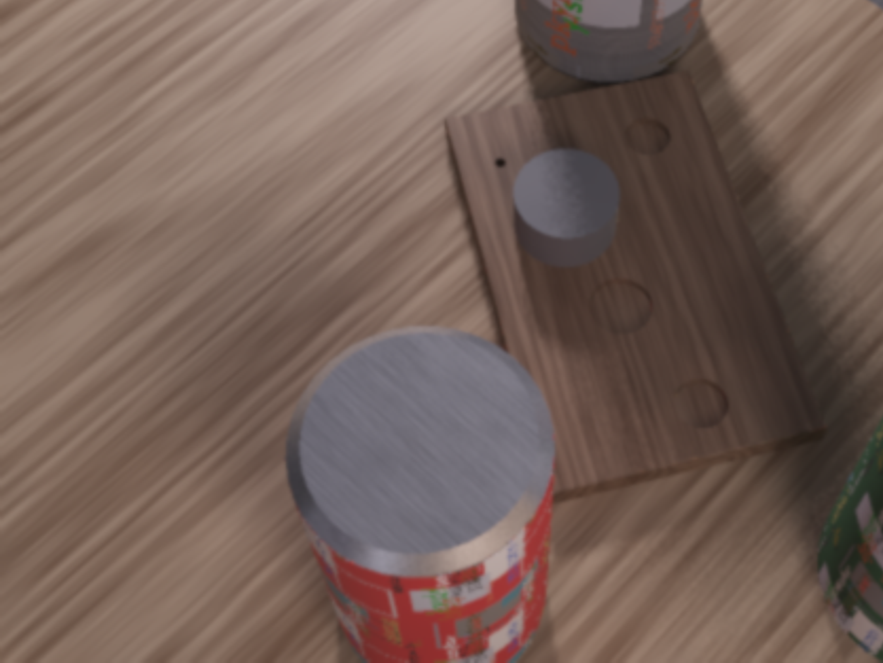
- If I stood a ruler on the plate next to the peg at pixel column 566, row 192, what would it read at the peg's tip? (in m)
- 0.02 meters
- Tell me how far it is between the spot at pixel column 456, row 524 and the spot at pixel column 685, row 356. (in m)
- 0.17 meters
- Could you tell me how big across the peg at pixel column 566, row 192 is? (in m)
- 0.04 meters
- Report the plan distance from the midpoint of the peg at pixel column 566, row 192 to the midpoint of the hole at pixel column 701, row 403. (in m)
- 0.08 meters
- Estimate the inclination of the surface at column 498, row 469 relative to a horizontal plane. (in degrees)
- 0 deg
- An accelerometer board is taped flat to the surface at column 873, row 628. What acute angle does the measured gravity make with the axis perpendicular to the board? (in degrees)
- 90 deg
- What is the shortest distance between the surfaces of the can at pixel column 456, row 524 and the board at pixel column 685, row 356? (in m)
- 0.01 meters
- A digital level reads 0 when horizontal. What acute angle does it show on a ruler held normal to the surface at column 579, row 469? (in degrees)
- 90 deg
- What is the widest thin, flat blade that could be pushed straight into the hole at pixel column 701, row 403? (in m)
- 0.02 meters
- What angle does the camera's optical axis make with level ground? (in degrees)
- 62 deg
